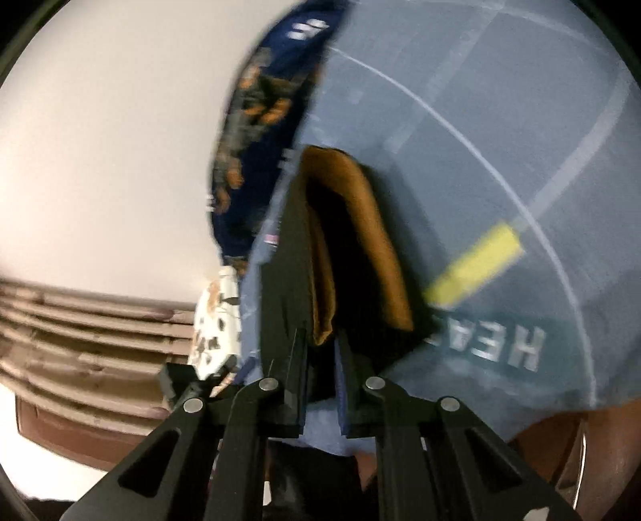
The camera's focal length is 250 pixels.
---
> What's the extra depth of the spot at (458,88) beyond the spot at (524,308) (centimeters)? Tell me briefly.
It's 3.5cm farther away.
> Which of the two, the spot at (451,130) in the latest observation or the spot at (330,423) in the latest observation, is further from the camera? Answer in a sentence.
The spot at (330,423) in the latest observation is more distant.
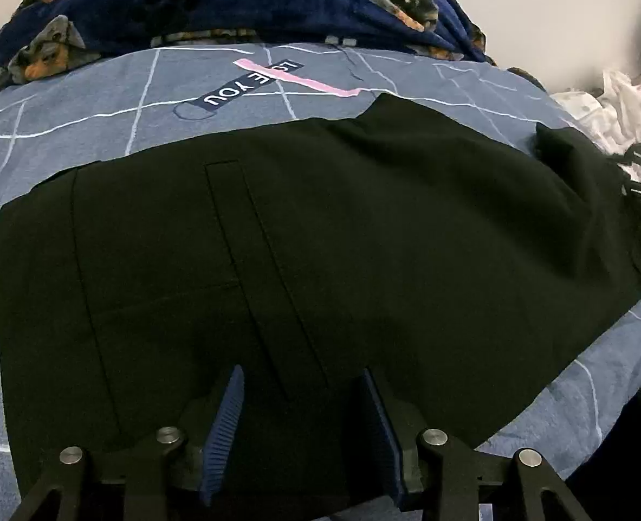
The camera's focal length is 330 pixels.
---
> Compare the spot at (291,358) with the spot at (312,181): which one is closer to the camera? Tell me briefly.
That would be the spot at (291,358).
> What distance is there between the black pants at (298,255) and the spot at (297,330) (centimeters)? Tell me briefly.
I'd say 3.2cm.
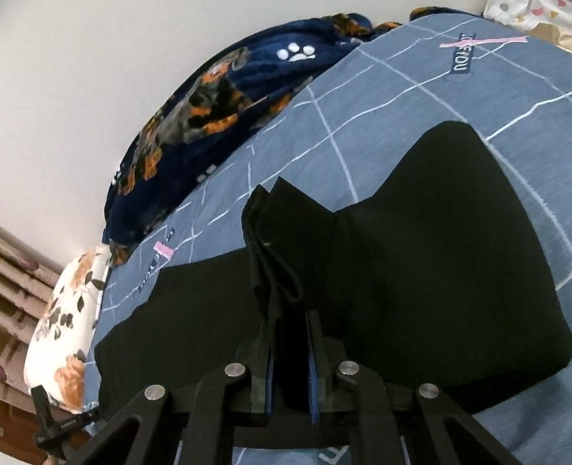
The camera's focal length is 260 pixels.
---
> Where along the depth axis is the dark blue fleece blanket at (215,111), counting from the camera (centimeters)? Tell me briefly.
Its depth is about 41.4cm.
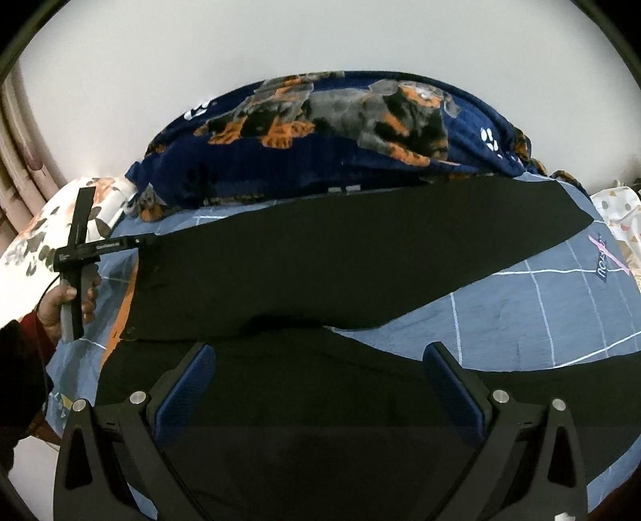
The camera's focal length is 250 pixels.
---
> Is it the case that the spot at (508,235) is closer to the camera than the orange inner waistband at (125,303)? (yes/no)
yes
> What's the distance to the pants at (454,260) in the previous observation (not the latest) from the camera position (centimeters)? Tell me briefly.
About 12.2cm from the camera.
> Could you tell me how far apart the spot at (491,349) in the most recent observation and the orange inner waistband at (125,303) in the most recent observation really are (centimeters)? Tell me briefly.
Somewhere around 47.7cm.
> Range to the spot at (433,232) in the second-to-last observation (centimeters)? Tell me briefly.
Around 13.8cm.
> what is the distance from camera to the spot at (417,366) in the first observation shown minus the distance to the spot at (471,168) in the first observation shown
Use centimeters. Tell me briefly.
2.6cm farther.
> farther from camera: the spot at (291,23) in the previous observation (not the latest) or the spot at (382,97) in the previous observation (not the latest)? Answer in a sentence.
The spot at (291,23) in the previous observation (not the latest) is farther.
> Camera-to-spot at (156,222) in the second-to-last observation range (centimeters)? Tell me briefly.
Estimated at 53.3cm.
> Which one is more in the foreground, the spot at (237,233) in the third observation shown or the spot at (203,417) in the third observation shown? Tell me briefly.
the spot at (203,417) in the third observation shown
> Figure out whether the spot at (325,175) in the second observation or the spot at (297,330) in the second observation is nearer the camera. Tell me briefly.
I'd say the spot at (297,330) in the second observation.
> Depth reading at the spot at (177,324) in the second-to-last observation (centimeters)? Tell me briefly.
Its depth is about 26.3cm.
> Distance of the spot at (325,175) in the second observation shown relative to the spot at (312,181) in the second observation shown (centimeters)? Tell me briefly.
Straight line: 0.9cm.
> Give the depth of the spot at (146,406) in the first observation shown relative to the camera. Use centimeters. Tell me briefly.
Around 87.1cm.
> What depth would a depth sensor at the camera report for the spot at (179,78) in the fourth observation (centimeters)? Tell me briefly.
About 35.9cm from the camera.
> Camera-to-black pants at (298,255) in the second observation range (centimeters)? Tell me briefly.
Roughly 14.0cm.
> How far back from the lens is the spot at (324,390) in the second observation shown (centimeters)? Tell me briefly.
I'd say 11.7cm.
